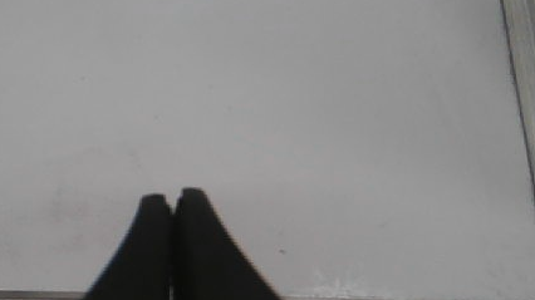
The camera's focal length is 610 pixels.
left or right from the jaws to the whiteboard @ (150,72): left
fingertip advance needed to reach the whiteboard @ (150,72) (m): 0.15
